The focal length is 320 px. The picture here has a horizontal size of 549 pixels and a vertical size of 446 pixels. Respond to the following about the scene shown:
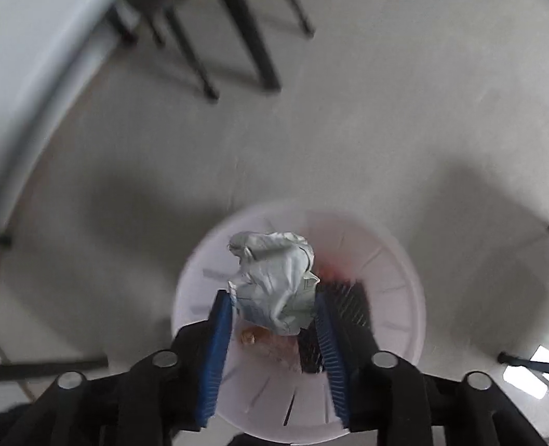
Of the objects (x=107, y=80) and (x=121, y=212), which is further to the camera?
(x=107, y=80)

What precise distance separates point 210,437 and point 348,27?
4.655 feet

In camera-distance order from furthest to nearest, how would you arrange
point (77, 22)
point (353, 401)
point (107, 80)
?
1. point (107, 80)
2. point (77, 22)
3. point (353, 401)

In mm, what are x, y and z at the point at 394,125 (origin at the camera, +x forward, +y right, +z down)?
(874, 355, -289)

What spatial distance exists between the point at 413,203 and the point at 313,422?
2.200ft

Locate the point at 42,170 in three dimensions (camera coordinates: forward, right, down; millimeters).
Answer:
(1050, -950, -214)

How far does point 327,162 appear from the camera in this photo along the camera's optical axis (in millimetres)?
881

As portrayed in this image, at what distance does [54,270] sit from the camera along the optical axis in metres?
0.947

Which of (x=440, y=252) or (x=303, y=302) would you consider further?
(x=440, y=252)

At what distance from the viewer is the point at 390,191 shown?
0.838 m

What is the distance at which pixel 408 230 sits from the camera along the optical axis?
80.8cm

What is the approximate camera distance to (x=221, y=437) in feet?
2.529

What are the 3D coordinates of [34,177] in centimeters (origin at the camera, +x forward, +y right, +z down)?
(105.1, -100.0, -18.9)

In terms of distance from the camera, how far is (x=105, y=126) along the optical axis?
103.2 cm

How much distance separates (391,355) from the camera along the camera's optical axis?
7.8 centimetres

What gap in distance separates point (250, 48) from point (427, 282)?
2.513ft

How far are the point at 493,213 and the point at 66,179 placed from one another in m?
1.442

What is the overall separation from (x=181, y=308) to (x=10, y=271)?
3.964 ft

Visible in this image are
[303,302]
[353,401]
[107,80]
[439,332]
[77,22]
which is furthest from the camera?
[107,80]

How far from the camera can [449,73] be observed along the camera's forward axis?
0.881 meters

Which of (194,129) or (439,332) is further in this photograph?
(194,129)

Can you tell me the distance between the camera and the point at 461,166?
2.682 feet

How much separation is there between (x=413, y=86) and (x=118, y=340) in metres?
1.226
